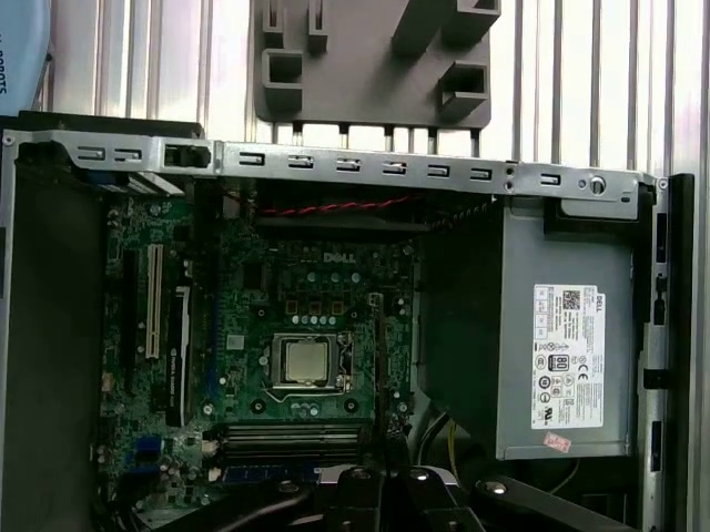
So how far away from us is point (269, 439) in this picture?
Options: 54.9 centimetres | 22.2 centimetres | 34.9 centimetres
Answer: 34.9 centimetres
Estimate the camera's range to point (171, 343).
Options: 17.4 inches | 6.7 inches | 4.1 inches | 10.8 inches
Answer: 10.8 inches
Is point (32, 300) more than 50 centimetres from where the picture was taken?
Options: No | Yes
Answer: No
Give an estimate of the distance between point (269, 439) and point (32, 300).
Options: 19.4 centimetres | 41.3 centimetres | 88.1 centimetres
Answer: 19.4 centimetres
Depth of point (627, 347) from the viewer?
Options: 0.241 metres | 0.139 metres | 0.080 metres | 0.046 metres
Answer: 0.241 metres
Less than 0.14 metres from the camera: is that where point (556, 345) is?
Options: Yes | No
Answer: No
